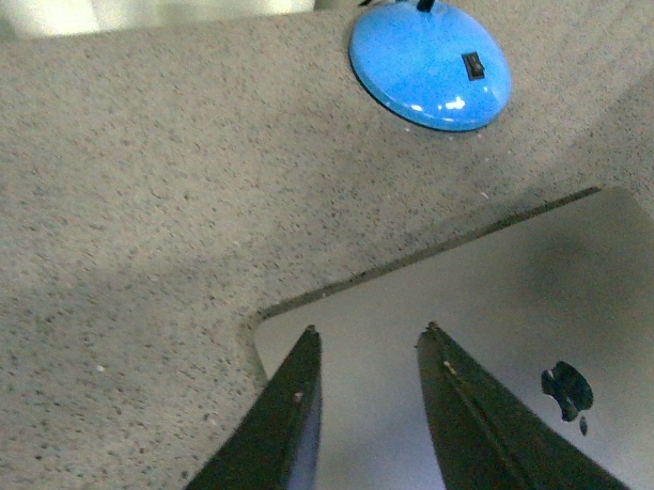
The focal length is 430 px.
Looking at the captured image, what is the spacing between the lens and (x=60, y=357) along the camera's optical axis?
0.645 ft

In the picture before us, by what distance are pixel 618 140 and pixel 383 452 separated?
34.5 centimetres

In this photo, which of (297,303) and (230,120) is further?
(230,120)

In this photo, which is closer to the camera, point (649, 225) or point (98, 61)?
point (98, 61)

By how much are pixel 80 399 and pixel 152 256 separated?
7.7 centimetres

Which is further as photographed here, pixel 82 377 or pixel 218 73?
pixel 218 73

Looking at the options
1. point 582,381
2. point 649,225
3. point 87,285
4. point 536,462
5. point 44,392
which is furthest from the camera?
point 649,225

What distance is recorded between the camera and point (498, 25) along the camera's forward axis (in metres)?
0.422

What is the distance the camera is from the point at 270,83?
313mm

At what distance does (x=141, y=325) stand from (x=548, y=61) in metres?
0.426

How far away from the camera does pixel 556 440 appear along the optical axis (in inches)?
2.57

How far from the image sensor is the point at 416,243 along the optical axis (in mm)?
274

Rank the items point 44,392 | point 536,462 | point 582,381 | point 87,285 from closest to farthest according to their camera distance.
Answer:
point 536,462 < point 44,392 < point 87,285 < point 582,381

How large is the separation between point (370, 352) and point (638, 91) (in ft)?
1.321

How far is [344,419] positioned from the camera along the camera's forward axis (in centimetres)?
20.8

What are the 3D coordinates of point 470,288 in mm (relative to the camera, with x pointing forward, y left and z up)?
(263, -89, -27)

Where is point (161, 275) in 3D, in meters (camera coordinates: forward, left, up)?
(0.226, 0.088, -0.017)

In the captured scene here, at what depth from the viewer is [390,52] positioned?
332mm

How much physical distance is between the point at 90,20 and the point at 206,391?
260 mm

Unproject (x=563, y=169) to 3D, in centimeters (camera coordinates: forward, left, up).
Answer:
(34.0, -19.0, 6.1)

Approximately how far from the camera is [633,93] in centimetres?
41.7

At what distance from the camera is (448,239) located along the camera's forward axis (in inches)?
11.08

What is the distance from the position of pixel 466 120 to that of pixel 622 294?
16.3 centimetres
